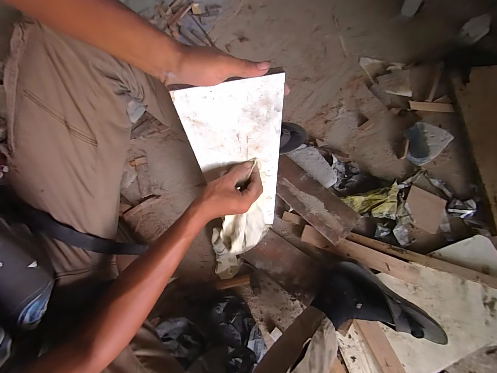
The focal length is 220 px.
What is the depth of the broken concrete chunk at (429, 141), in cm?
75.9
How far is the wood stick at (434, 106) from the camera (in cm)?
84.1
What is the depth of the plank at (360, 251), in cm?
65.1
